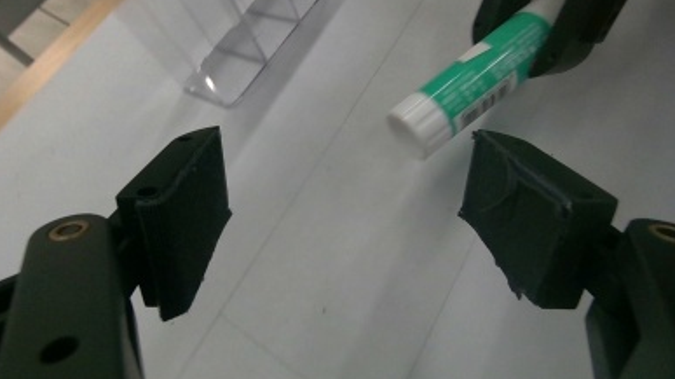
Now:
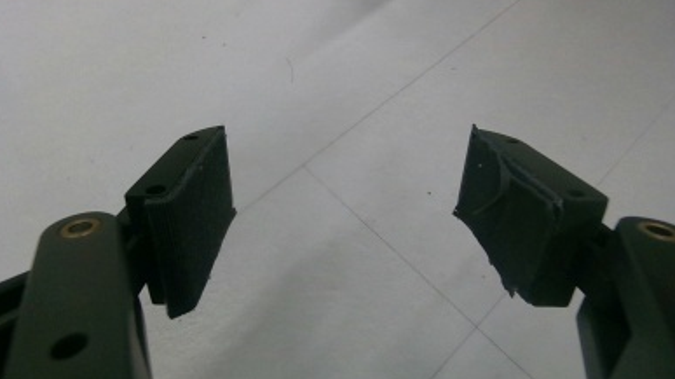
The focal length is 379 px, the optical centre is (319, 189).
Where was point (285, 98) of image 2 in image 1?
hidden
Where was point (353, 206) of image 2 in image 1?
[266, 344]
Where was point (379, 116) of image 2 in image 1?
[274, 243]
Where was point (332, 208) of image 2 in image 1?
[250, 351]
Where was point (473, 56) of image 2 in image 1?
[344, 150]
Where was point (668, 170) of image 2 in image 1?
hidden
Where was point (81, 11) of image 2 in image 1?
[28, 216]
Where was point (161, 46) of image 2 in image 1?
hidden
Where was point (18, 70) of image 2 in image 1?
out of view
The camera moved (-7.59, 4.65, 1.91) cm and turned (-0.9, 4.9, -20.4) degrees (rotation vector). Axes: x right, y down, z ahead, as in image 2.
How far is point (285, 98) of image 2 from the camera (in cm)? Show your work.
Same point in image 1: hidden, so can't triangulate
Estimated depth ~ 18.5 cm
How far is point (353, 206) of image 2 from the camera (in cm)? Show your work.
Same point in image 1: (266, 344)
Lens distortion: small
Corrected for the turn = (266, 344) rotated by (0.9, -4.9, 20.4) degrees = (183, 306)
Disparity in x = 183 - 353 = -170 px
Pixels from centre = 183 - 319 = -136 px
Depth = (focal length * move right - pixels from centre * move ahead) / disparity = (379 * (-7.59) - (-136) * 1.91) / (-170) = (-2876.61 - (-259.76)) / (-170) = -2616.85 / (-170) = 15.4 cm
